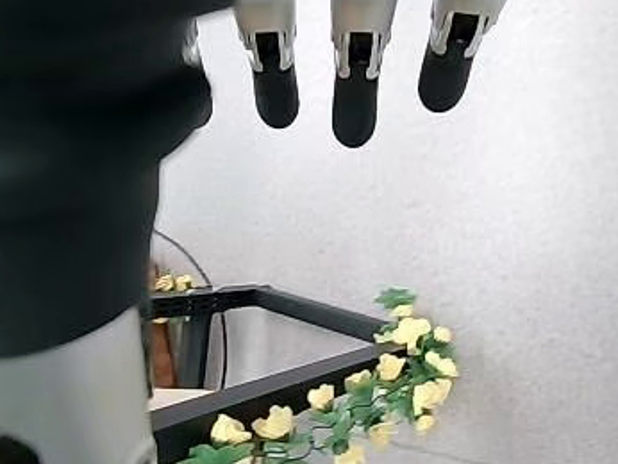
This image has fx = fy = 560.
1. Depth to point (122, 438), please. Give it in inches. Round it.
3 inches.
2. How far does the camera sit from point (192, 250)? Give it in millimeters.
1051 millimeters.
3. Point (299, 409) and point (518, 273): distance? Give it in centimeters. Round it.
36 centimeters.
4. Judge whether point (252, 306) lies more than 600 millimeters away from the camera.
Yes.
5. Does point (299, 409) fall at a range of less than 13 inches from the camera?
No.
